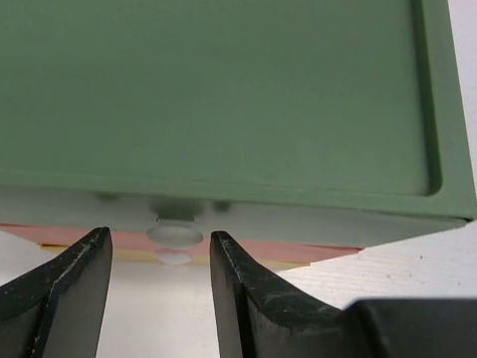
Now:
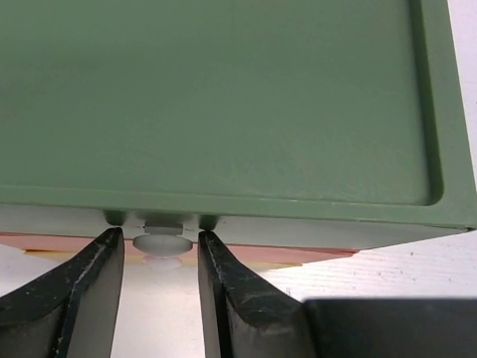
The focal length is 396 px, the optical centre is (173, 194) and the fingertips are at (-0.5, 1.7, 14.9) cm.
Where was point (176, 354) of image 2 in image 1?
[185, 351]
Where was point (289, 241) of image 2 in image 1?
[296, 237]
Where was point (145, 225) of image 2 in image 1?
[158, 218]
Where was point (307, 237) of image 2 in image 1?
[313, 231]
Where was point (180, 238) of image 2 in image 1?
[192, 230]
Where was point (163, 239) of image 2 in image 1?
[175, 229]
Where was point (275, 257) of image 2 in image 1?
[284, 256]
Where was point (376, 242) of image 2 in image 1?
[379, 238]
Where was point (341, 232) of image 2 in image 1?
[345, 224]
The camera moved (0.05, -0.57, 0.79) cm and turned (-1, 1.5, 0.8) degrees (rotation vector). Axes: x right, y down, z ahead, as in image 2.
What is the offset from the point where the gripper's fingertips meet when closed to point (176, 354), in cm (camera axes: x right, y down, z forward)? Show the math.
In image 1: (185, 351)
Lens distortion: small
Corrected for the turn = (185, 351) rotated by (1, -1.5, -0.8) degrees = (177, 343)
Parallax in y = 343 - 354 = -11 px
Pixels from centre = 343 - 194 = 149 px
Depth = (focal length × move down - pixels from centre × move ahead) / parallax = (396 × (-0.57) - 149 × 0.79) / (-11) = (-225.72 - 117.71) / (-11) = -343.43 / (-11) = 31.2 cm
Right of the camera = (x - centre x) × depth / focal length = (176 - 173) × 31.2 / 396 = 0.2 cm
Down from the camera = (y - centre y) × depth / focal length = (354 - 194) × 31.2 / 396 = 12.6 cm
Offset = (right, down, depth) - fingertips = (0.2, 12.6, 31.2) - (-0.5, 1.7, 14.9) = (0.7, 10.9, 16.3) cm
Between the fingers? no
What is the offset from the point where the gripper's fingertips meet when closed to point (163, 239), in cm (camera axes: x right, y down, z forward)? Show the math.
In image 1: (175, 229)
Lens distortion: small
Corrected for the turn = (175, 229) rotated by (1, -1.5, -0.8) degrees = (165, 222)
Parallax in y = 222 - 239 = -17 px
Pixels from centre = 222 - 194 = 28 px
Depth = (focal length × move down - pixels from centre × move ahead) / parallax = (396 × (-0.57) - 28 × 0.79) / (-17) = (-225.72 - 22.12) / (-17) = -247.84 / (-17) = 14.6 cm
Right of the camera = (x - centre x) × depth / focal length = (163 - 173) × 14.6 / 396 = -0.4 cm
Down from the camera = (y - centre y) × depth / focal length = (239 - 194) × 14.6 / 396 = 1.7 cm
Offset = (right, down, depth) - fingertips = (-0.4, 1.7, 14.6) - (-0.5, 1.7, 14.9) = (0.1, 0.0, -0.3) cm
Between the fingers? yes
